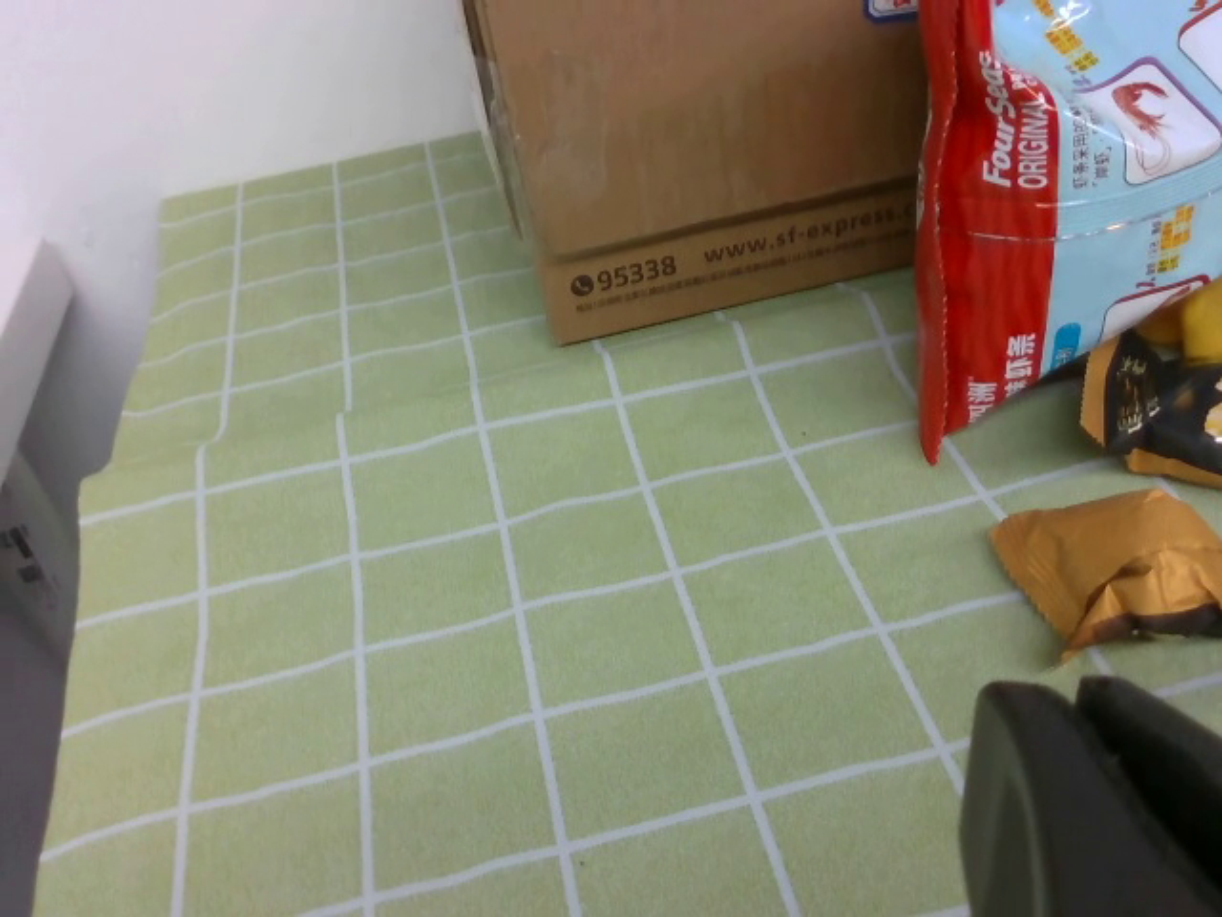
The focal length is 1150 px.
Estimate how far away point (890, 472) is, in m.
0.36
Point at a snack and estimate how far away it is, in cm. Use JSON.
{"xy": [1152, 409], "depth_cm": 33.7}
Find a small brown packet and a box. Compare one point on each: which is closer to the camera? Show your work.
Small brown packet: at (1127, 564), depth ≈ 28.5 cm
Box: at (701, 153), depth ≈ 39.4 cm
Compare the depths: 28.5 < 39.4
Closer to the camera: small brown packet
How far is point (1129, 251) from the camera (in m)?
0.32
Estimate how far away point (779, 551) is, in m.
0.35
